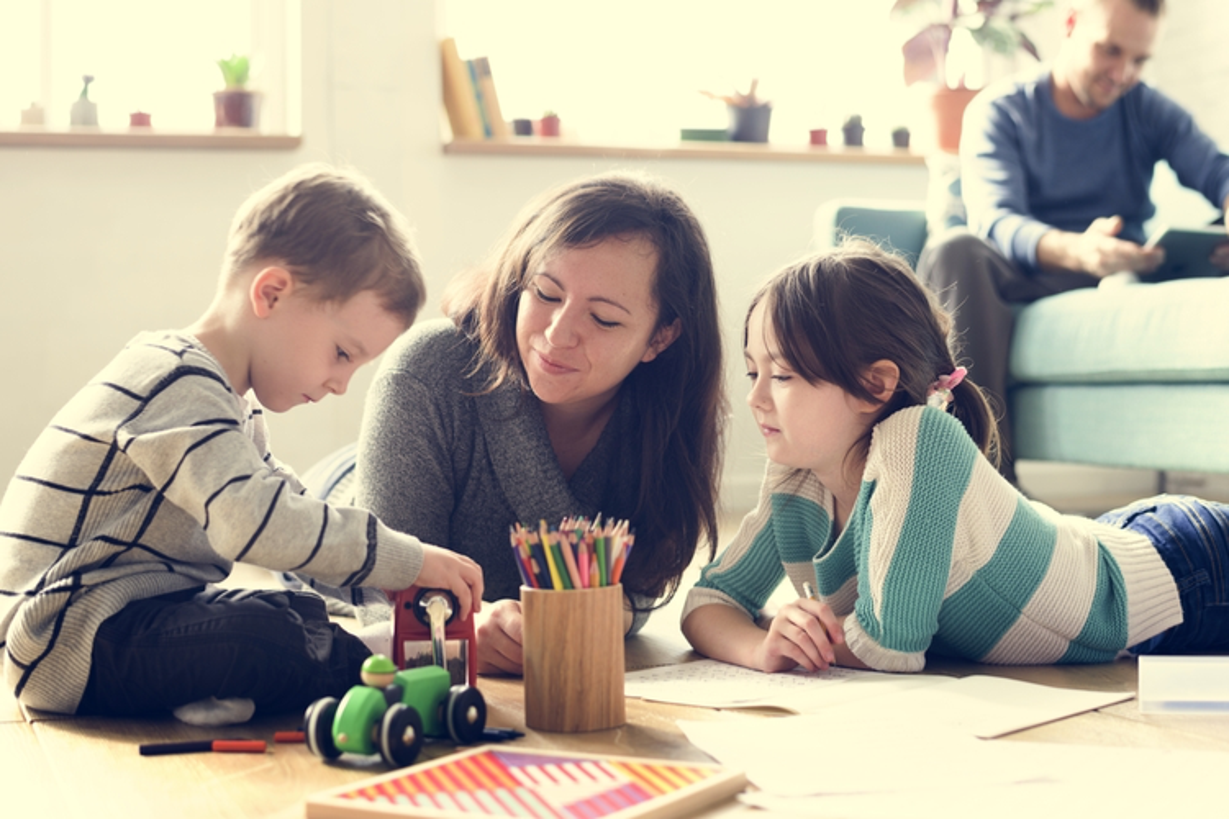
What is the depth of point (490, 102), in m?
3.178
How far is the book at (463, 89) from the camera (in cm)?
314.6
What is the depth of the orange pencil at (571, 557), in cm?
97.0
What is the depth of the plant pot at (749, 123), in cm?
343.0
